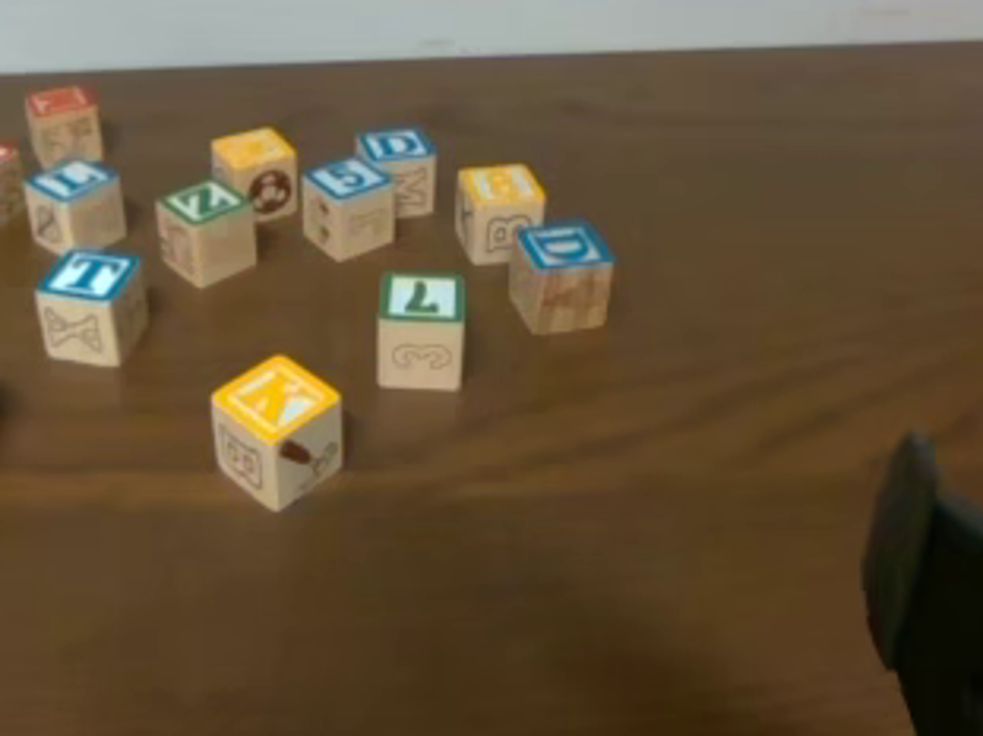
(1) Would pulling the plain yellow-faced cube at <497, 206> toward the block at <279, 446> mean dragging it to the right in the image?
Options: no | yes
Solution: no
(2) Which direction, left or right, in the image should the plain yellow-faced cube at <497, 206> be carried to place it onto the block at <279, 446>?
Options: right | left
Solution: left
